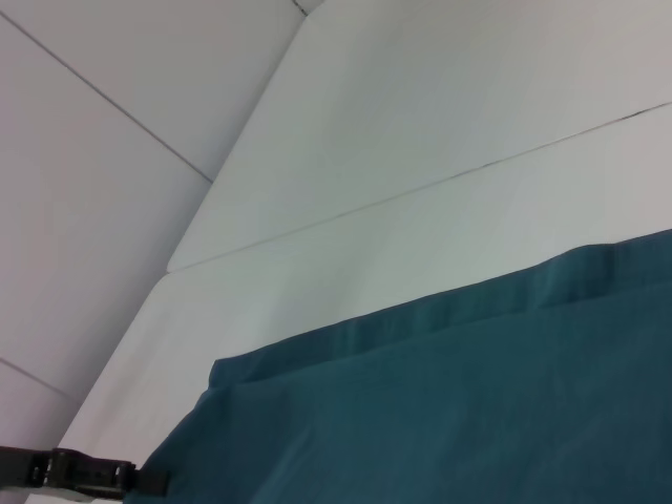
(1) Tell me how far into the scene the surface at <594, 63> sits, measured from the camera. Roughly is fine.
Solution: In this image, the depth of the surface at <594, 63> is roughly 0.46 meters.
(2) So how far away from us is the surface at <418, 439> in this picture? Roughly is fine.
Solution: Measured from the camera, the surface at <418, 439> is 0.37 meters away.
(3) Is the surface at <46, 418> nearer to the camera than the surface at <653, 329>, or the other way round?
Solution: Comparing the surface at <653, 329> and the surface at <46, 418>, the smaller distance from the camera belongs to the surface at <653, 329>.
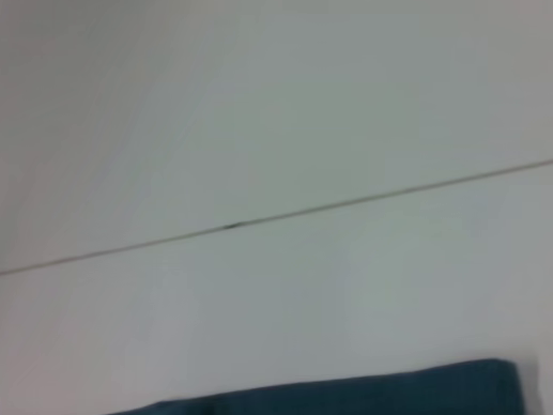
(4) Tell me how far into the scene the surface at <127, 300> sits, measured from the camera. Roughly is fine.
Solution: In this image, the depth of the surface at <127, 300> is roughly 0.41 meters.
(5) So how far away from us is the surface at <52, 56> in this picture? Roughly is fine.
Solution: Measured from the camera, the surface at <52, 56> is 0.68 meters away.
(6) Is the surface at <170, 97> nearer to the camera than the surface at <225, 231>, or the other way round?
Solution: Comparing the surface at <225, 231> and the surface at <170, 97>, the smaller distance from the camera belongs to the surface at <225, 231>.
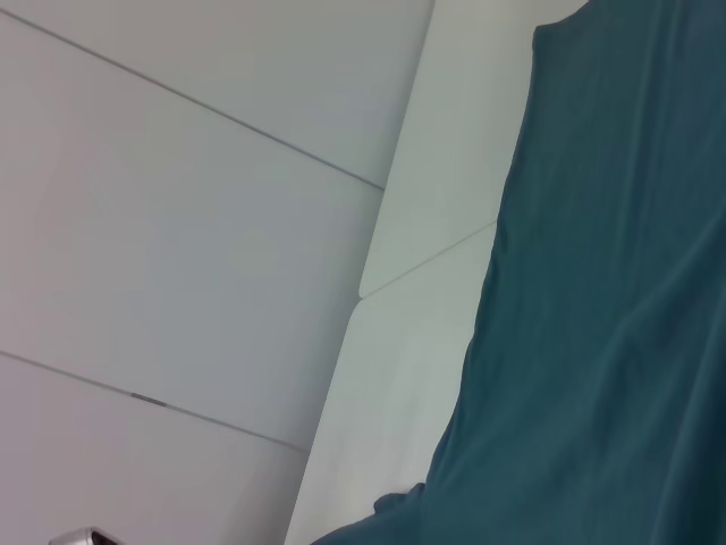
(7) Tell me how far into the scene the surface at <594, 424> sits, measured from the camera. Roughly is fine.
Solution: In this image, the depth of the surface at <594, 424> is roughly 0.39 meters.
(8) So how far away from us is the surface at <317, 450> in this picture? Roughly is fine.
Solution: Measured from the camera, the surface at <317, 450> is 0.83 meters away.
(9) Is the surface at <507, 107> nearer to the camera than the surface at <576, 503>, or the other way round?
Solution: Comparing the surface at <576, 503> and the surface at <507, 107>, the smaller distance from the camera belongs to the surface at <576, 503>.
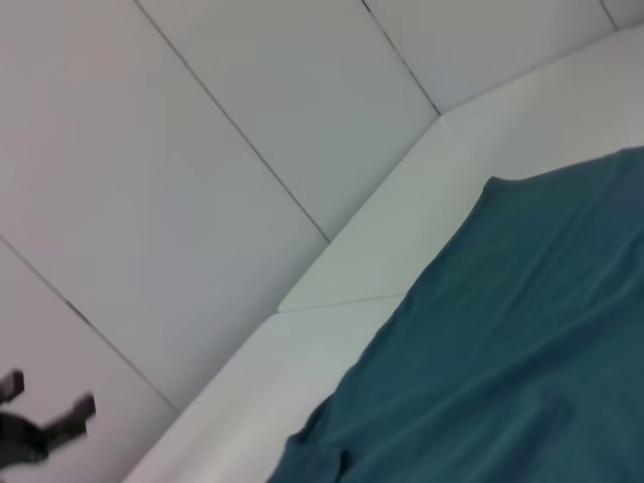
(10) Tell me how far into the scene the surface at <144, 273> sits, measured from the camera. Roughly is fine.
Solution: In this image, the depth of the surface at <144, 273> is roughly 0.95 meters.
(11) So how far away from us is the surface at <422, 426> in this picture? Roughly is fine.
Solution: Measured from the camera, the surface at <422, 426> is 0.48 meters away.
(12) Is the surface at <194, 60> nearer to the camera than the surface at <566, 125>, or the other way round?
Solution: Comparing the surface at <566, 125> and the surface at <194, 60>, the smaller distance from the camera belongs to the surface at <566, 125>.
